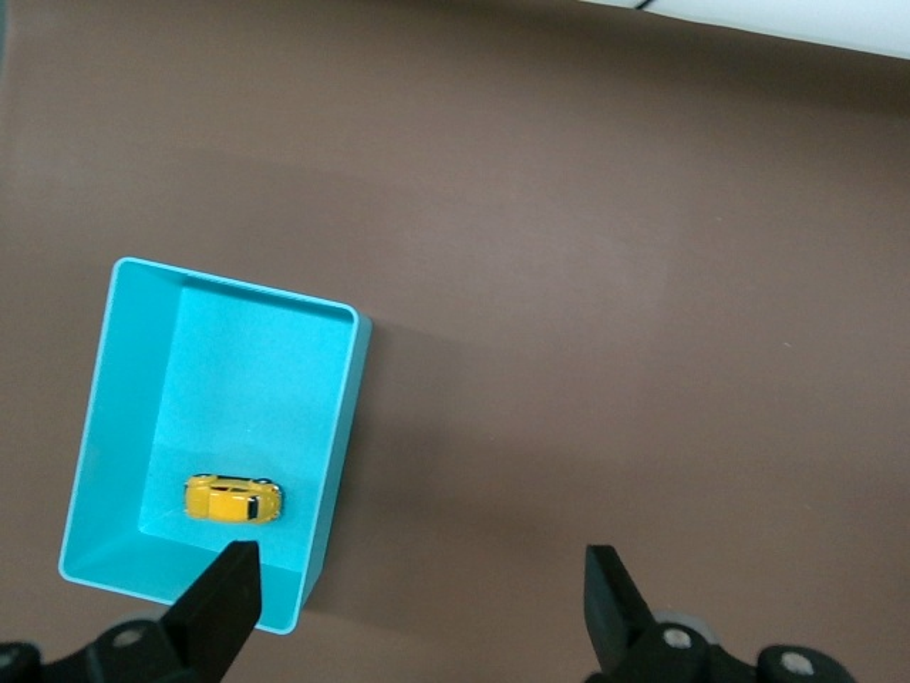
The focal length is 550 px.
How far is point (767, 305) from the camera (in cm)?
57.8
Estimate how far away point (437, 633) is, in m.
0.613
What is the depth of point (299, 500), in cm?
61.8
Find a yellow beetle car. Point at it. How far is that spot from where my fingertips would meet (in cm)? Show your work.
Where the fingertips would meet: pixel (424, 556), depth: about 16.4 cm
Yellow beetle car: pixel (216, 497), depth: about 57.6 cm
Forward = object depth - fingertip depth = 57.6 - 16.4 = 41.2 cm
Right of the fingertips: about -24.5 cm
Down from the fingertips: about 9.5 cm
Total distance = sqrt(forward^2 + right^2 + down^2) = sqrt(41.2^2 + (-24.5)^2 + 9.5^2) = 48.9 cm
